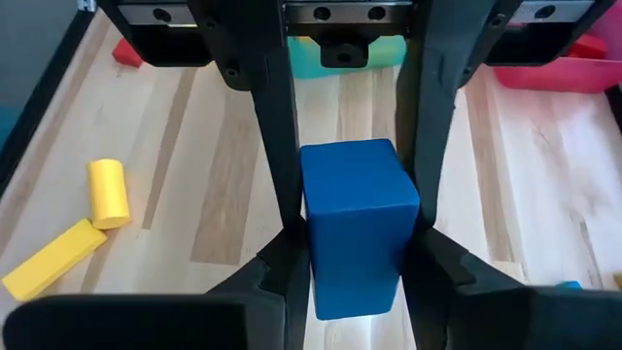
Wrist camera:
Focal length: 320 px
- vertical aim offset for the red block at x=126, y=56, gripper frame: Up: 5.8 centimeters.
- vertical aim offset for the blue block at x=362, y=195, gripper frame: Up: 2.2 centimeters.
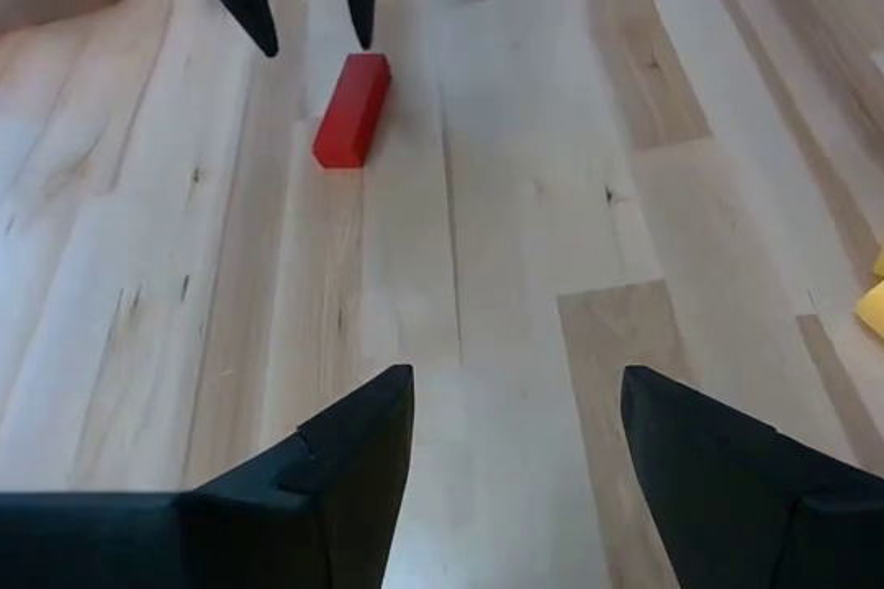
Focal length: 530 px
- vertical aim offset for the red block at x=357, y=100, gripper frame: Up: 5.9 centimeters.
